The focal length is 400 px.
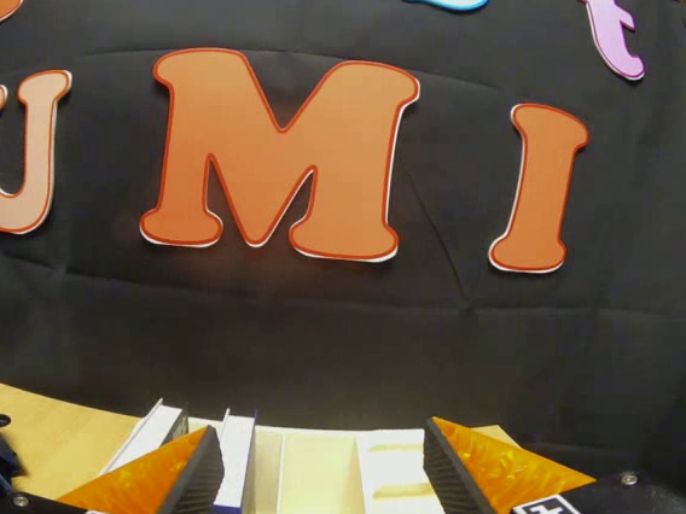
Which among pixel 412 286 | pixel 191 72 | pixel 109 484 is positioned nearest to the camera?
pixel 109 484

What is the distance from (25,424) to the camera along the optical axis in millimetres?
449

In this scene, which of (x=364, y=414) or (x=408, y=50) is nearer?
(x=408, y=50)

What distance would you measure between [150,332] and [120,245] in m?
0.16

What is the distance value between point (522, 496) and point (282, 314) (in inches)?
19.08

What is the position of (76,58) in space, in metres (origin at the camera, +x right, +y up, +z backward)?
(-0.398, 0.352, -0.410)

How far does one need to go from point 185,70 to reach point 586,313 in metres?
0.79

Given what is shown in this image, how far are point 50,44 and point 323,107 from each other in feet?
1.59

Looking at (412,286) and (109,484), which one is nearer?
(109,484)

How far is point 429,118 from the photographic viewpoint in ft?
1.62

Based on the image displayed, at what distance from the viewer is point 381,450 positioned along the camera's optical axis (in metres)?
0.36

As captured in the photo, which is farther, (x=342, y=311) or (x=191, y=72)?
(x=342, y=311)

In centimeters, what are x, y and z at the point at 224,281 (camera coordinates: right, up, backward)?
(-16.4, -3.9, -51.8)

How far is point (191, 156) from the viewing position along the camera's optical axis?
461 millimetres

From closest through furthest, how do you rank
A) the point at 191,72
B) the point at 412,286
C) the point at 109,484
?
the point at 109,484
the point at 191,72
the point at 412,286

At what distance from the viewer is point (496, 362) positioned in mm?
602

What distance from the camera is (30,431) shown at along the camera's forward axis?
0.44 meters

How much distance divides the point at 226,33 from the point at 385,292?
48.0cm

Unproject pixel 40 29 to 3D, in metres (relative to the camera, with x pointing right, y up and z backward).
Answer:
(-0.497, 0.448, -0.383)

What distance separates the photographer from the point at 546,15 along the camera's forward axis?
19.14 inches

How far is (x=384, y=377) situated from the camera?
594mm

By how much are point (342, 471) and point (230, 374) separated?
0.27 m

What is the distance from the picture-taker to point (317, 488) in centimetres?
37.9
